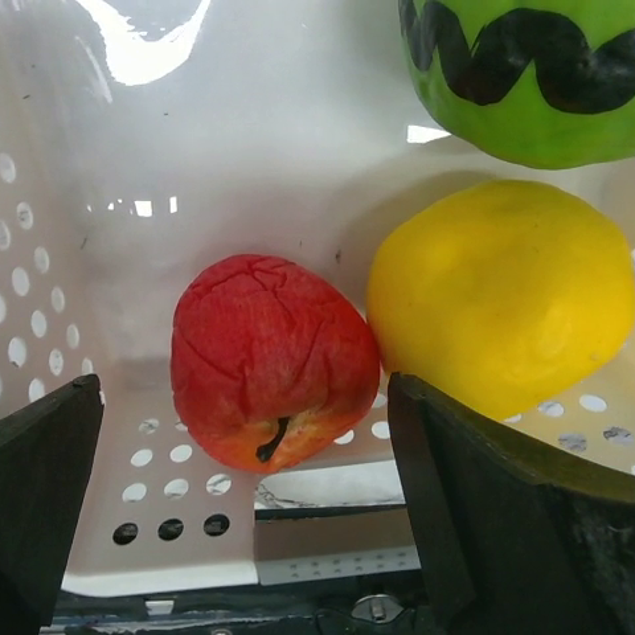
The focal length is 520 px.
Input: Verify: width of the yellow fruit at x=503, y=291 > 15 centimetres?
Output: no
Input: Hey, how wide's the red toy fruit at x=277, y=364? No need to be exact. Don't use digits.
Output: six centimetres
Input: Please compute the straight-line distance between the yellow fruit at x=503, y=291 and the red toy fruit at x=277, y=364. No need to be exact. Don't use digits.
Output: six centimetres
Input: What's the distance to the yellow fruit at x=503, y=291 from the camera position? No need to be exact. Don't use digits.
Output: thirteen centimetres
